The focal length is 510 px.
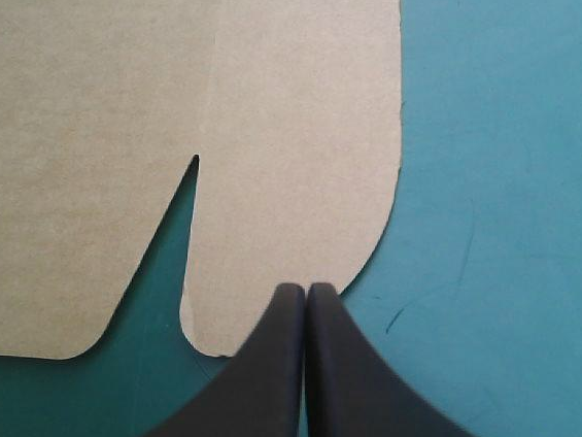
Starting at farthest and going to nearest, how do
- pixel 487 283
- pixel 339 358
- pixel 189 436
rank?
pixel 487 283, pixel 339 358, pixel 189 436

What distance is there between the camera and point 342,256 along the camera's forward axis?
224 mm

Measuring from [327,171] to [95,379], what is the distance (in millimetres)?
135

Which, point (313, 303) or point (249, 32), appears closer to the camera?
point (313, 303)

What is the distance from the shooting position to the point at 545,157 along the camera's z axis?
22.8 centimetres

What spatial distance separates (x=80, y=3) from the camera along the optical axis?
292 millimetres

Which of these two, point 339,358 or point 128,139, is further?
point 128,139

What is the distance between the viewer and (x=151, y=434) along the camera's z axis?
0.065 meters

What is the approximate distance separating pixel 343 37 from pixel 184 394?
18.7 centimetres

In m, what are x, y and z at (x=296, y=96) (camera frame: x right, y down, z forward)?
(0.003, -0.062, 0.254)

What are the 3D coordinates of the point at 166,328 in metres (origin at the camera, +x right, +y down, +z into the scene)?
(-0.054, 0.047, 0.226)

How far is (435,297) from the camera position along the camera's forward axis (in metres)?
0.215

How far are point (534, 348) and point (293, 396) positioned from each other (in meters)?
0.160

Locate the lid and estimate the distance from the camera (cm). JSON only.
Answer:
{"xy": [289, 167], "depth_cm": 24.2}

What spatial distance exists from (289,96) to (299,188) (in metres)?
0.051

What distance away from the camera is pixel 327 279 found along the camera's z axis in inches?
8.73

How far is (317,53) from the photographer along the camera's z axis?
0.261 meters

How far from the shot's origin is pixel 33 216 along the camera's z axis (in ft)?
0.820
